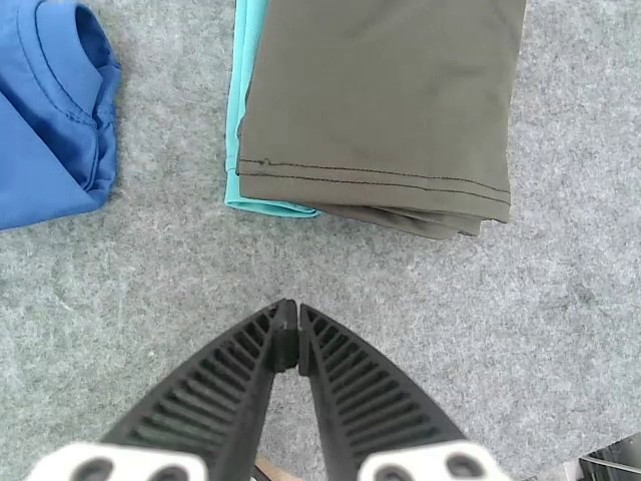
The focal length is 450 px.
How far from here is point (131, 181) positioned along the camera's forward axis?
24.7 centimetres

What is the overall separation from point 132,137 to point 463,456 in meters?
0.237

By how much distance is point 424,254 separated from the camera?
28.7cm

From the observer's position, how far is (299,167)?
0.221 m

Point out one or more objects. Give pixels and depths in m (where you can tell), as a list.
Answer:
- teal shirt (241, 100)
- brown shirt (381, 90): 0.241 m

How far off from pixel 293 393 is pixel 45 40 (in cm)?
21.6

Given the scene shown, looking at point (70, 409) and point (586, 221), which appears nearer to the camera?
point (70, 409)

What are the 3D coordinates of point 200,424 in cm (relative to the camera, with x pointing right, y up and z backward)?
(-2.4, -3.4, -8.3)

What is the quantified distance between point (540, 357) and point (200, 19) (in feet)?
0.982

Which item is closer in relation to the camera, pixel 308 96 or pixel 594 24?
pixel 308 96

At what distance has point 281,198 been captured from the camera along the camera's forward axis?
22.3 cm

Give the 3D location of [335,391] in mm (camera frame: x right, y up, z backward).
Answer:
(1, -32, -98)

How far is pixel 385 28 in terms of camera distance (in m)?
0.247

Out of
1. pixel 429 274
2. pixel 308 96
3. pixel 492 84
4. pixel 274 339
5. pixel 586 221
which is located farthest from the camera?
pixel 586 221

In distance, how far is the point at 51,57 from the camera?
0.682 feet

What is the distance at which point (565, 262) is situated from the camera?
31.2 cm

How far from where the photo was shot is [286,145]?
22.2 cm

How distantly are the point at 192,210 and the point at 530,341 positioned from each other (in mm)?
230
